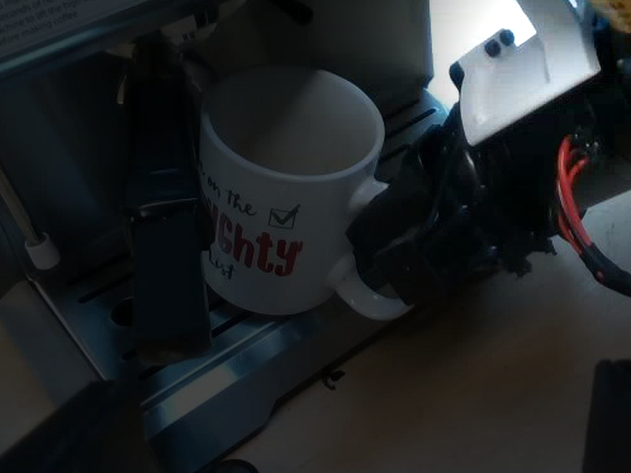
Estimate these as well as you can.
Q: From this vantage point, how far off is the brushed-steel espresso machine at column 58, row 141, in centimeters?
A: 37.2
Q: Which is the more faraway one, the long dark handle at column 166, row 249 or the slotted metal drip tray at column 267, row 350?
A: slotted metal drip tray
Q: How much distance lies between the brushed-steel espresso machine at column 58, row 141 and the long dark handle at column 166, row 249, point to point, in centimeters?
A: 17.0
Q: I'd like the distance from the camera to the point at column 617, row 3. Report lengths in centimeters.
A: 20.9
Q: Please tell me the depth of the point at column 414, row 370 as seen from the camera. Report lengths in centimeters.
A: 42.5
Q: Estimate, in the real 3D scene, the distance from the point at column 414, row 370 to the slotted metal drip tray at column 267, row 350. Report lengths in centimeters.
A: 9.5
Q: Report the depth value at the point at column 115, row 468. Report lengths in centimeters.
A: 10.5
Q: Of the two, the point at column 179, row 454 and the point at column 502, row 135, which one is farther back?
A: point at column 179, row 454
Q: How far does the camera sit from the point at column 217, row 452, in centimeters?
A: 37.6
